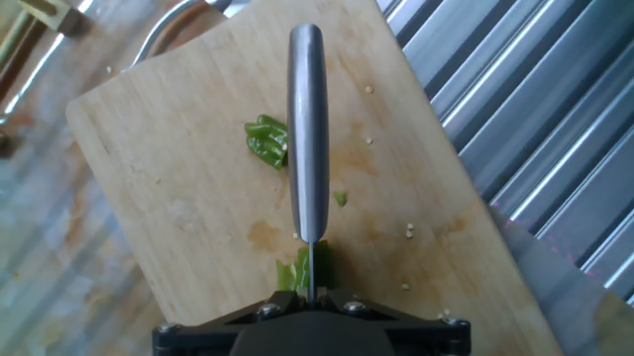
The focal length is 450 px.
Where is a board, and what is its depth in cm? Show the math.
Pixel: (199, 199)
Edges: (161, 306), (453, 152)
Span in pixels = √((453 - 161)² + (306 - 152)²) = 330 px
True span ≈ 23.3 cm
Depth = focal length × true span / span in pixels = 450 × 23.3 / 330 = 31.8 cm
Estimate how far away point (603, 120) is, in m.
0.312
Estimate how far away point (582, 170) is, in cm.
31.4
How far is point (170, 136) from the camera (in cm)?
32.2
